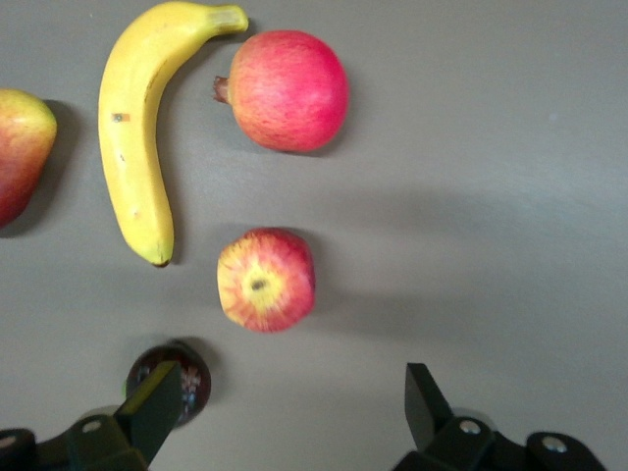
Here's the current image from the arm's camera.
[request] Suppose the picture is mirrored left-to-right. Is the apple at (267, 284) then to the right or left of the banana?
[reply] left
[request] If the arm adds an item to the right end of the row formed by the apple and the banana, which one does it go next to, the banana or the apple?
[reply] the apple
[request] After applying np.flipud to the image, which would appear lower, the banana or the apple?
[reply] the banana
